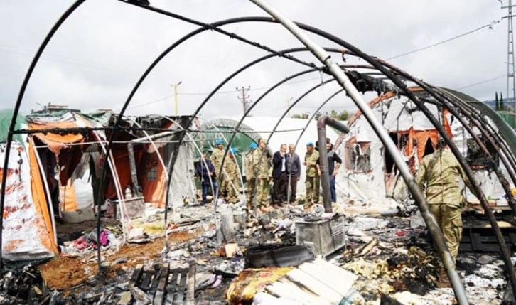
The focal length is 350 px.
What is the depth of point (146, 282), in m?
6.160
